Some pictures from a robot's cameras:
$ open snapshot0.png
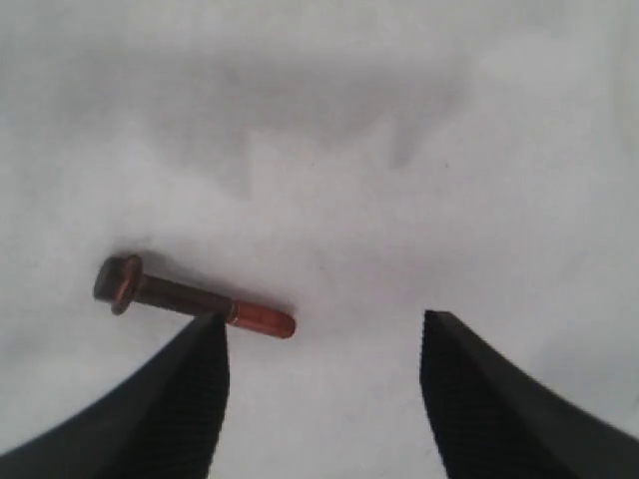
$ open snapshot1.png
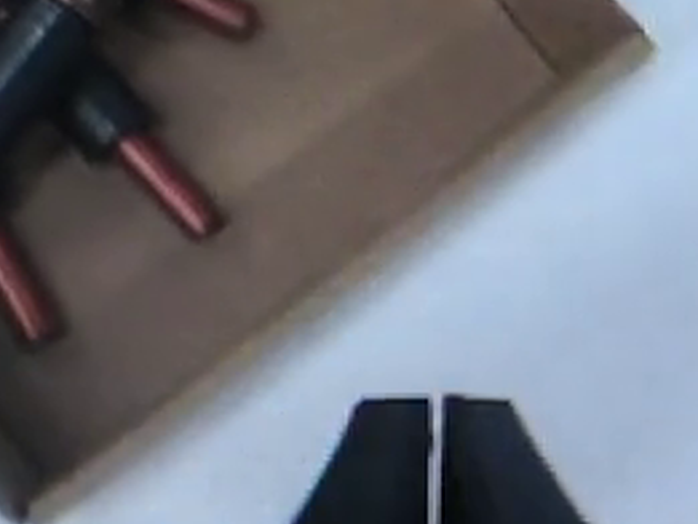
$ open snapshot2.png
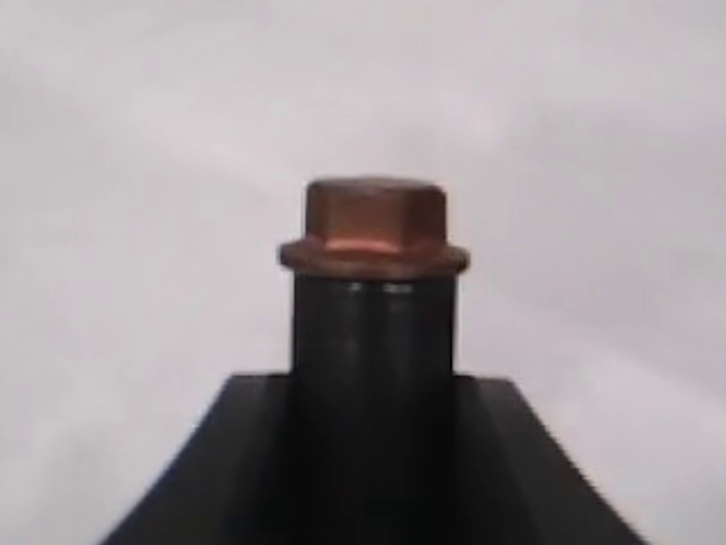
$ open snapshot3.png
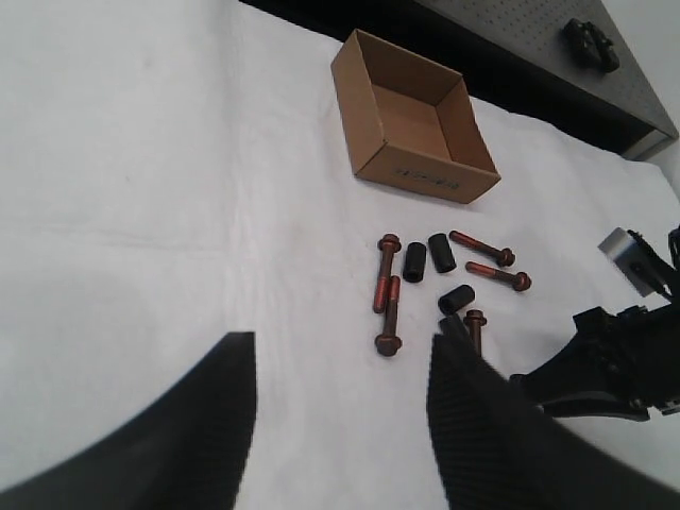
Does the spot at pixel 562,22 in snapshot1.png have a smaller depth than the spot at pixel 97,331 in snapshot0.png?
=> no
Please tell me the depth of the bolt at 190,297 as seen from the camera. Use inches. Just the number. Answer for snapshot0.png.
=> 7
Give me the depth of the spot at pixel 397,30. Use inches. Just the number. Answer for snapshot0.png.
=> 6
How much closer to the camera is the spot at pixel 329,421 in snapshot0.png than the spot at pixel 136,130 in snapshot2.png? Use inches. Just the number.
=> 13
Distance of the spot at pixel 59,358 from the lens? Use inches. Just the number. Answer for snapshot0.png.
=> 7
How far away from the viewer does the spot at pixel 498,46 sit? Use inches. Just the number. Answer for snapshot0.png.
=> 7
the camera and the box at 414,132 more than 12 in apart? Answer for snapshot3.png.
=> yes
